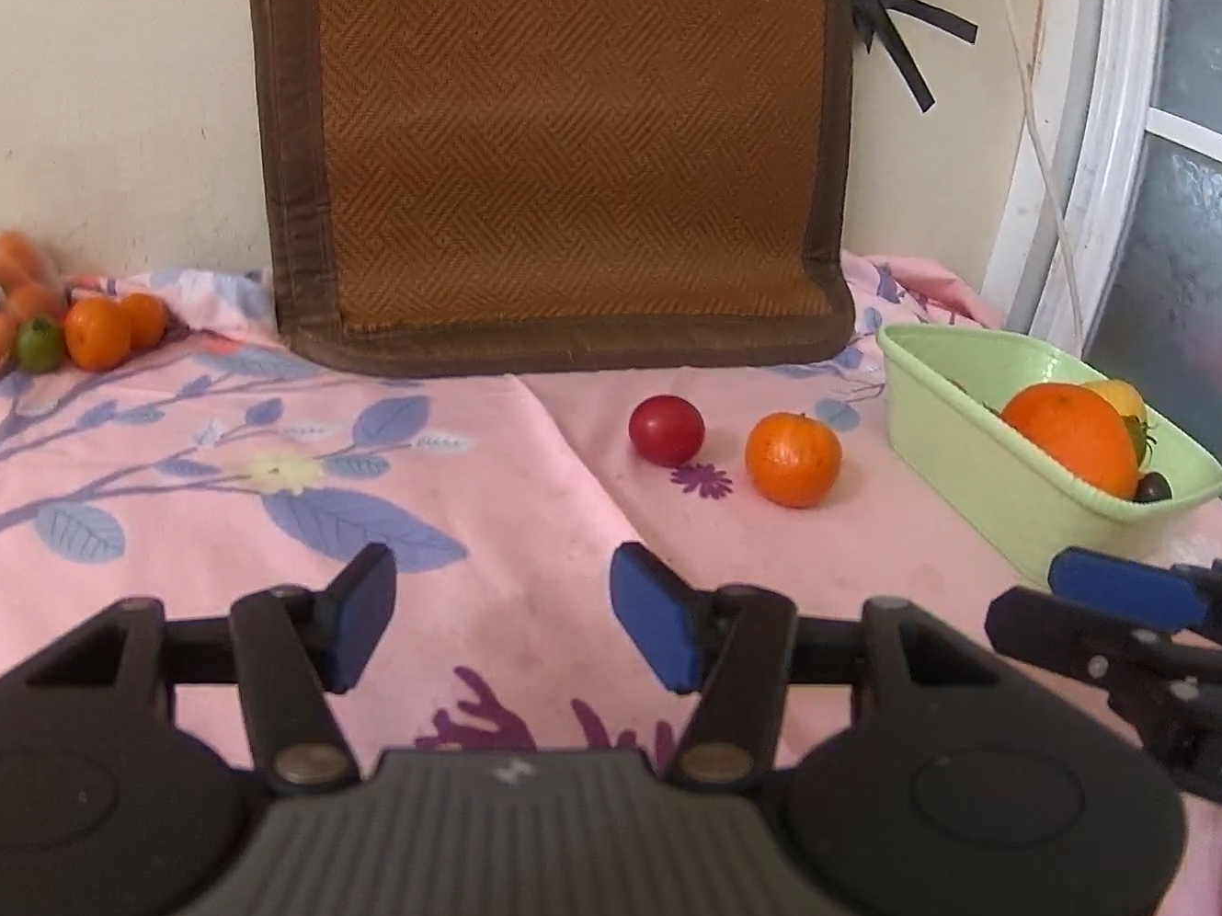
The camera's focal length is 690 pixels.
**Hey, how would you shift the red tomato at pixel (668, 429) so it ends up where the small orange at pixel (793, 460) is? Use the camera's left/right, up/down and forward/back. [cm]**
right 4.4 / down 1.1 / back 1.9

**If the fingers spread to 7.6 cm, is the red tomato at pixel (668, 429) too wide for them? (Y/N)**
N.

